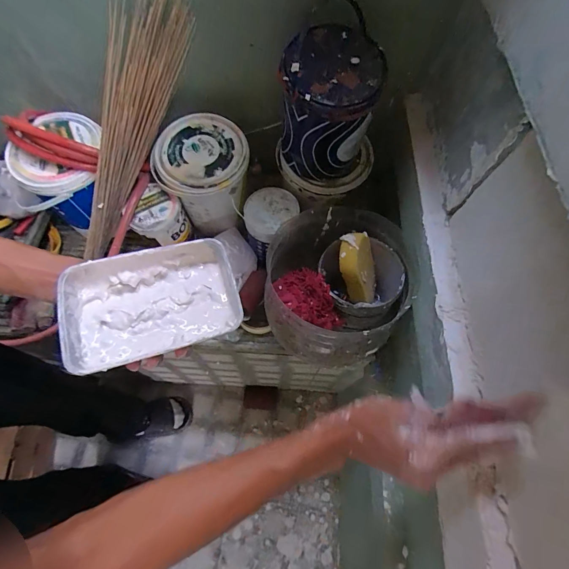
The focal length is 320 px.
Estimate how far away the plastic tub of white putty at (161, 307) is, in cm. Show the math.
Edge pixels: (58, 327), (236, 282)
Real size: about 19.2 cm
Apparent size = sqrt((236 - 58)^2 + (327 - 282)^2) = 184 px
Depth = focal length * real size / apparent size = 320 * 19.2 / 184 = 33.4 cm
